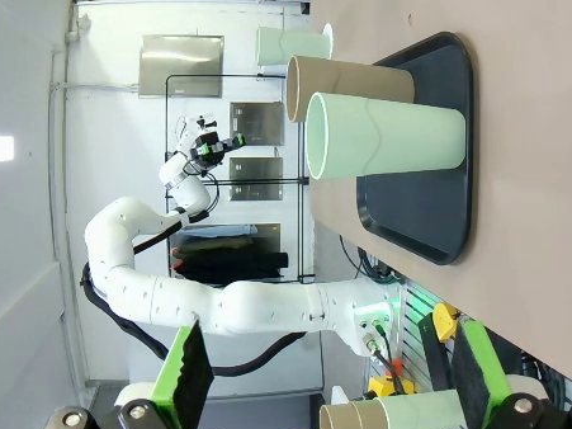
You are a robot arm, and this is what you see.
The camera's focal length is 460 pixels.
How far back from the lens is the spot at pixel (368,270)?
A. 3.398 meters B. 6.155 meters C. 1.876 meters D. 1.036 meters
D.
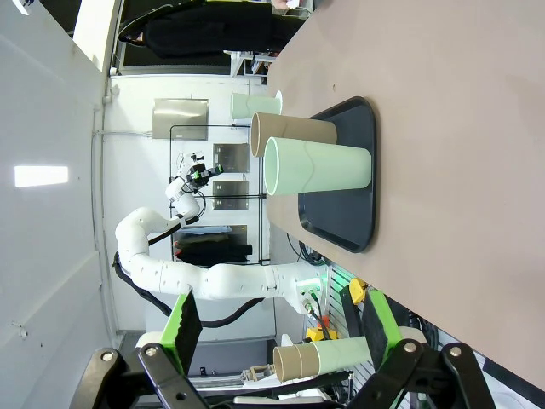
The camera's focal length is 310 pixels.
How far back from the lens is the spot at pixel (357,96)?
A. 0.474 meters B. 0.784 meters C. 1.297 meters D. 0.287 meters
A.
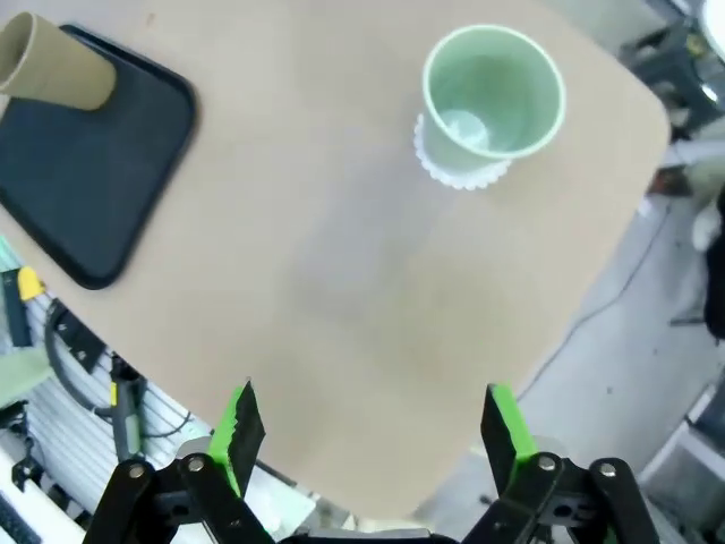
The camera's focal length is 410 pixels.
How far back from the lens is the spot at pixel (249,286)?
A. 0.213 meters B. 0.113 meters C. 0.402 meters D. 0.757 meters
C.
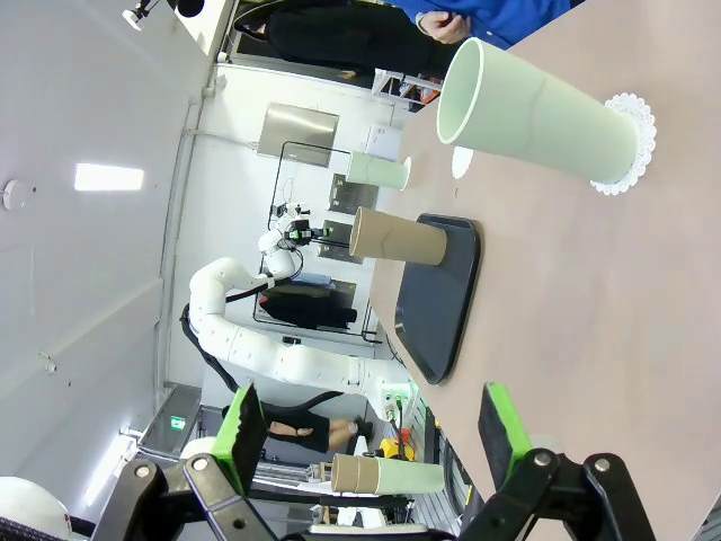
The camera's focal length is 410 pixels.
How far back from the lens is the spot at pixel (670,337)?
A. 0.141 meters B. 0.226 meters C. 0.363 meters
B.
